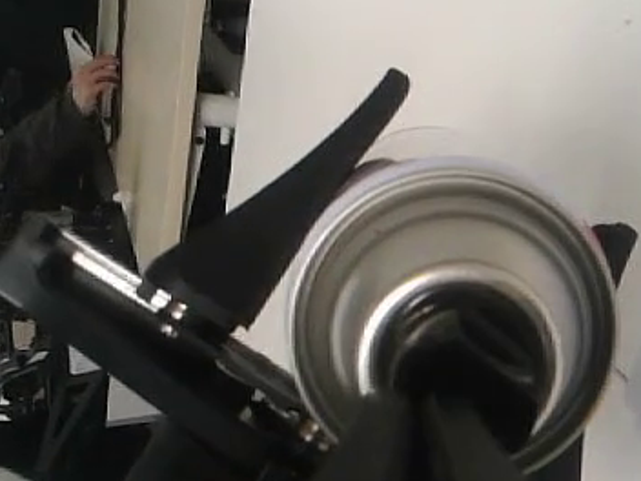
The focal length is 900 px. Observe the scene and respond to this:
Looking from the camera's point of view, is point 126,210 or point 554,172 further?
point 126,210

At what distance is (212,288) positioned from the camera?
190 millimetres

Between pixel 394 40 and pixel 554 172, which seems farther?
pixel 394 40

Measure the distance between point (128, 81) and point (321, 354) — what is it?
1.94 metres

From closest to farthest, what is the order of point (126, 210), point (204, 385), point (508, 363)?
point (508, 363)
point (204, 385)
point (126, 210)

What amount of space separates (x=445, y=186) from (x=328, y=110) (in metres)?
0.53

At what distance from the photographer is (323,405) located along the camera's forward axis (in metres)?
0.15

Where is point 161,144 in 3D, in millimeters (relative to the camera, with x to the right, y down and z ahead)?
(-273, -165, 1586)

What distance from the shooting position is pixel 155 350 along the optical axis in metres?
0.20

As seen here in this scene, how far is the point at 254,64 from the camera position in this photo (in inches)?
34.99

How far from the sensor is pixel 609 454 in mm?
338

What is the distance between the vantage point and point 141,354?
192mm

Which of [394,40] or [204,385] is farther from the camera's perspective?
[394,40]

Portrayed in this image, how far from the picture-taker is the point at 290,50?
2.536ft

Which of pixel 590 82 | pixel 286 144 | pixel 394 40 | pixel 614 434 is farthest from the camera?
pixel 286 144

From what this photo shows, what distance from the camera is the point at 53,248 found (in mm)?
200

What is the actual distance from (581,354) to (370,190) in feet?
0.15

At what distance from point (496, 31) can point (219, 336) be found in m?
0.29

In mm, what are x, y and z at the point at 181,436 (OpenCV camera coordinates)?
(-30, 42, 196)

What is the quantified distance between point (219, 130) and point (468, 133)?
43.82 inches

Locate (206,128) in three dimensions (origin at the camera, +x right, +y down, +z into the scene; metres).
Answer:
(-0.188, -0.187, 1.524)

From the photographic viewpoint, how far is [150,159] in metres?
1.68

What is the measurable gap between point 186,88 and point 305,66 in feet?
2.52
